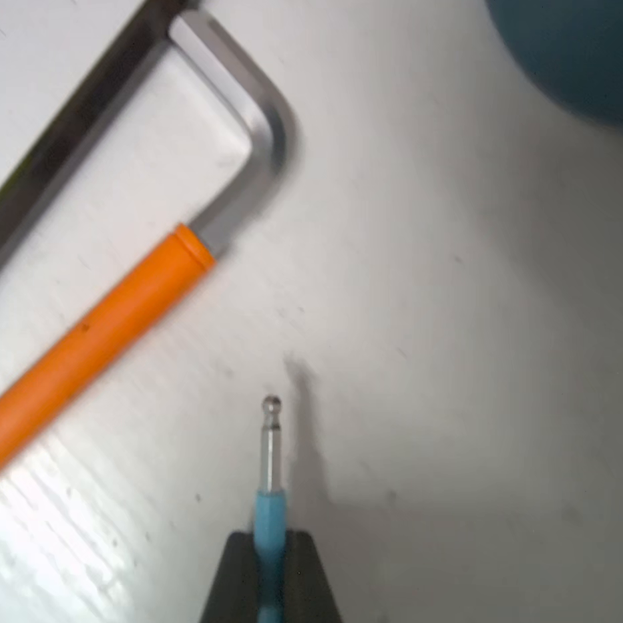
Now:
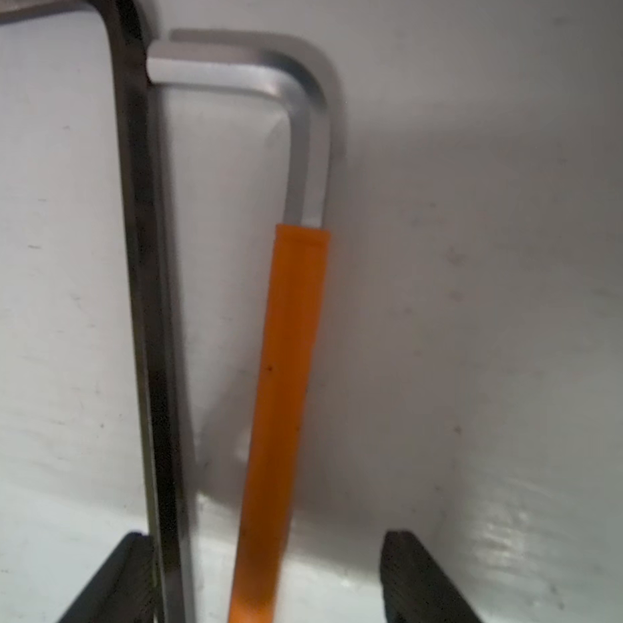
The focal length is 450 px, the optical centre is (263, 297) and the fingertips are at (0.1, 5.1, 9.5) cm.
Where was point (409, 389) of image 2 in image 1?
[184, 436]
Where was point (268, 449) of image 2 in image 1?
[29, 394]
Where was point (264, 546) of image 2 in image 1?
out of view
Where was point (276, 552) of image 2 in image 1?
out of view
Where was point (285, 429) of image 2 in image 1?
[60, 390]
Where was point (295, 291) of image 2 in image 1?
[154, 281]
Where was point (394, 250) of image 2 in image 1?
[251, 318]
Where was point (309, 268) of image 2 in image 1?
[179, 277]
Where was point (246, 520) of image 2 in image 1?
out of view
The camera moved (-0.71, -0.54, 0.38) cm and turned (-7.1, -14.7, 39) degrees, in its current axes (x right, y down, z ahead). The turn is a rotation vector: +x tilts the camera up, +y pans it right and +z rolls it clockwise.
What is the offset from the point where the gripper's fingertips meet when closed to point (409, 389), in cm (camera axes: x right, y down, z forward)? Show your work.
Same point in image 1: (184, 436)
Lens distortion: small, but non-square pixels can throw off triangulation
Depth ≈ 9.7 cm
Right of the camera ≈ 3.2 cm
Down from the camera ≈ 1.8 cm
Offset = (right, down, depth) − fingertips = (3.2, 1.8, 9.7) − (0.1, 5.1, 9.5) = (3.1, -3.3, 0.2) cm
Would closing now pinch that exact spot? no
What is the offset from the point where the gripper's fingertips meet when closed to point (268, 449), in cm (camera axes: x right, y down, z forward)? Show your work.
Same point in image 1: (29, 394)
Lens distortion: small, but non-square pixels can throw off triangulation
Depth ≈ 9.5 cm
Right of the camera ≈ 0.1 cm
Down from the camera ≈ 3.0 cm
Offset = (right, down, depth) − fingertips = (0.1, 3.0, 9.5) − (0.1, 5.1, 9.5) = (0.0, -2.1, 0.0) cm
Would closing now pinch that exact spot? no
